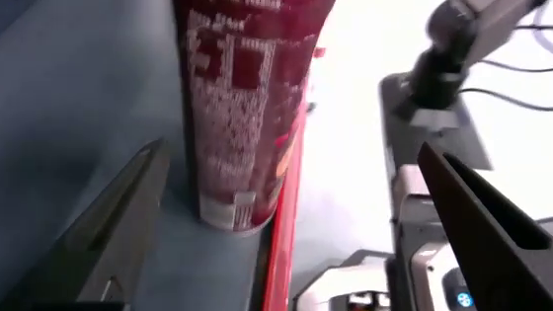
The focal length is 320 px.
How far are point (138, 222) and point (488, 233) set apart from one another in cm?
10.0

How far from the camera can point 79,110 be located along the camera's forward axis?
28.2 centimetres

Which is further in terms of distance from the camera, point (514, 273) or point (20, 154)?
point (20, 154)

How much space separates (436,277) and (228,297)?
0.987 feet

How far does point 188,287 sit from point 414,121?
447 mm

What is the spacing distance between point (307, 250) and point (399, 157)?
798 mm

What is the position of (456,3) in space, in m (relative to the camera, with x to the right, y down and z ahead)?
(0.243, -0.205, 0.445)

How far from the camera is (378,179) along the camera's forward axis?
1.441 meters

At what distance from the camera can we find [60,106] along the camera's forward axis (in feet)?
0.926

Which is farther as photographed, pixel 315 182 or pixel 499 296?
pixel 315 182

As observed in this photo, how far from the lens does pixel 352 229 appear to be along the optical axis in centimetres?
128.8

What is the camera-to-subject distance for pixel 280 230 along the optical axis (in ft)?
0.815

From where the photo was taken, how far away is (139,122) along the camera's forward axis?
284 mm

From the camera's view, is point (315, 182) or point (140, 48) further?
point (315, 182)

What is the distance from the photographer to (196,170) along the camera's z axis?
188mm

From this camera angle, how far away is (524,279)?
0.248 ft

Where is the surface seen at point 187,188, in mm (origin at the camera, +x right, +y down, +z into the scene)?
(-71, 26, 254)

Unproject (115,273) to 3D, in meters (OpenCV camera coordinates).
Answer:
(-0.041, 0.030, 0.081)

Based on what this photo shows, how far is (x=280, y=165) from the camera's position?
7.41 inches

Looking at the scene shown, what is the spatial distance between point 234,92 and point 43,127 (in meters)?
0.219

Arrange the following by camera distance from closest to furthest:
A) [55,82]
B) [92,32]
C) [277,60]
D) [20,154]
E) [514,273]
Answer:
[514,273], [277,60], [20,154], [55,82], [92,32]

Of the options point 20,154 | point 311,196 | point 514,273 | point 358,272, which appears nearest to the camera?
point 514,273

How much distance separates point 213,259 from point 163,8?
1.055 feet
